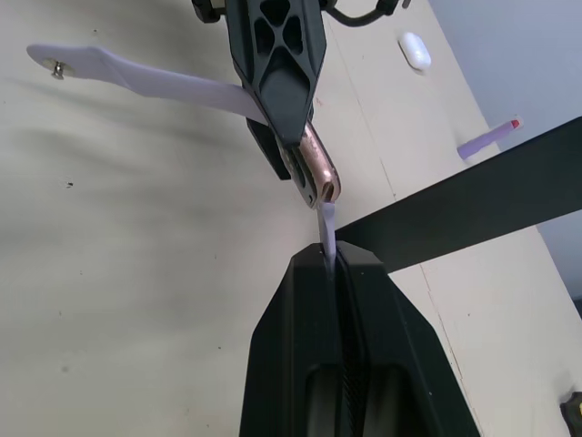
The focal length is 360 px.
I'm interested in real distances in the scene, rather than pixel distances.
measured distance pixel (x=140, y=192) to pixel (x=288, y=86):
4.0 in.
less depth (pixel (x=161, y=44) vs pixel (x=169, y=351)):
Pixel (x=169, y=351).
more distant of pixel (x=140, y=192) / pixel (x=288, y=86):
Pixel (x=140, y=192).
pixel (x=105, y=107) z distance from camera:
6.9 in.
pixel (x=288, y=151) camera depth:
4.0 in.
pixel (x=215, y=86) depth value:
4.1 in.
